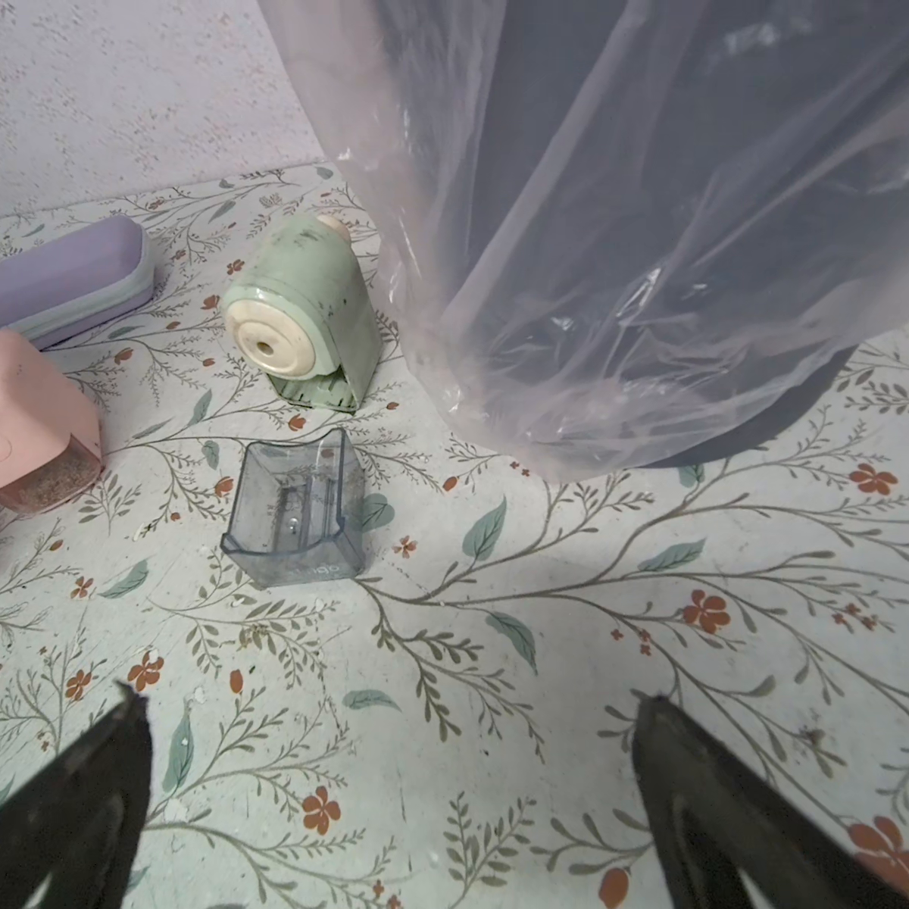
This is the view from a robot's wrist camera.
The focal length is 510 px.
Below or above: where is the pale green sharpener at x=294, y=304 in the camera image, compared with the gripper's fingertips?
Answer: above
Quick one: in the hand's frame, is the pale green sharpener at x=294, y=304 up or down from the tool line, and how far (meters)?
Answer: 0.038 up
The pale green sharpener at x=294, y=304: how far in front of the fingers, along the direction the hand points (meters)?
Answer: 0.173
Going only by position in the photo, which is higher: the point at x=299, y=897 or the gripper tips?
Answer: the gripper tips
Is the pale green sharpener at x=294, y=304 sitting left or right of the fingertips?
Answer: left
